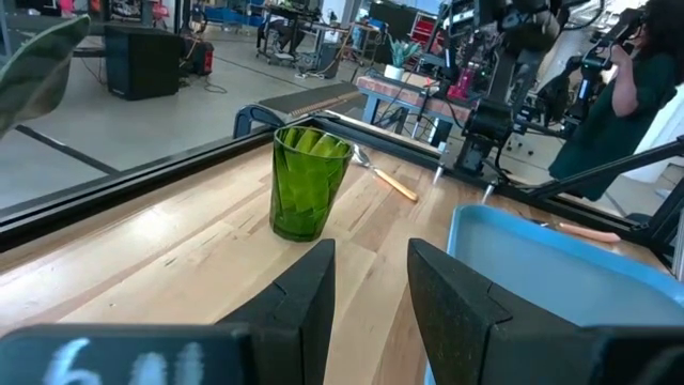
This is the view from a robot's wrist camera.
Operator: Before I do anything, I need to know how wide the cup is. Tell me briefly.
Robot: Width-wise, the cup comes in at 7.5cm.
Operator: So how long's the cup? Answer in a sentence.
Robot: Based on the photo, the length of the cup is estimated at 13.5cm.
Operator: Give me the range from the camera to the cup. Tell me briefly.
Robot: The camera is separated from the cup by 37.3cm.
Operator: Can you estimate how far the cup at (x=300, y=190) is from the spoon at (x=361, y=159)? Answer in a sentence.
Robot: In the real scene, the spoon at (x=361, y=159) and the cup at (x=300, y=190) are separated by 32.8cm, point to point.
